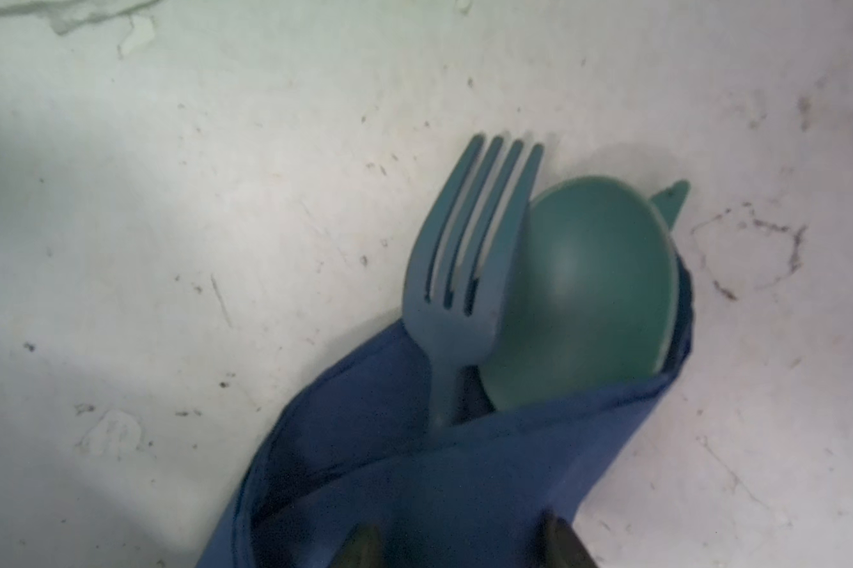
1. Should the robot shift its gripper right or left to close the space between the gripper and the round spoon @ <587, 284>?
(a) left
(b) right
b
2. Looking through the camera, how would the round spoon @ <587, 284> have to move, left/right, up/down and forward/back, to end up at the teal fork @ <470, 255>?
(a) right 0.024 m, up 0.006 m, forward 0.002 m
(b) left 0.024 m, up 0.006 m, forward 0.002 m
b
